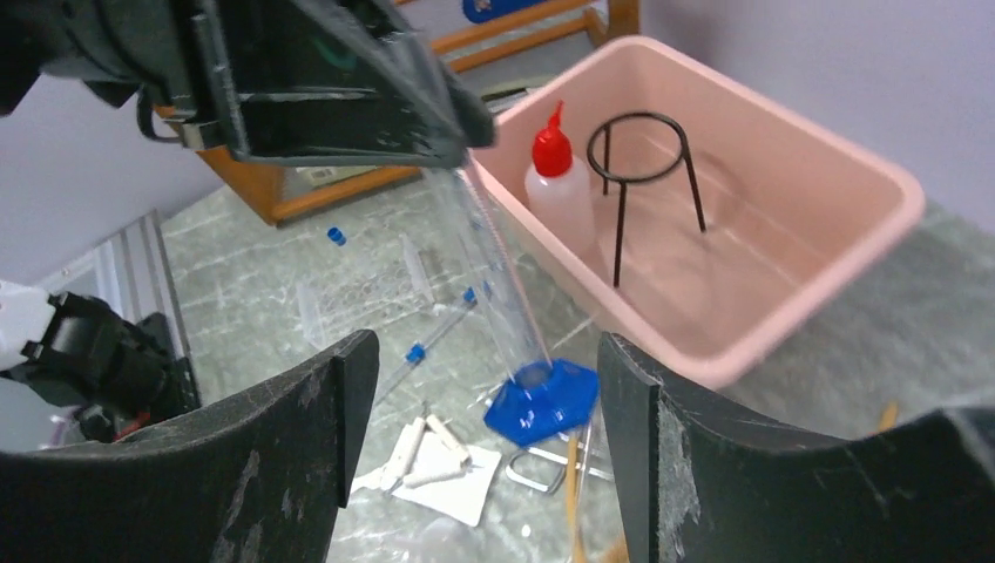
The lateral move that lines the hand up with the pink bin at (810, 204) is 24.8 cm to the right.
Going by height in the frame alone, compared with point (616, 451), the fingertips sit higher.
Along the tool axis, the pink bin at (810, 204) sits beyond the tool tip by 22.5 cm.
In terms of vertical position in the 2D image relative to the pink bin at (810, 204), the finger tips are further down.
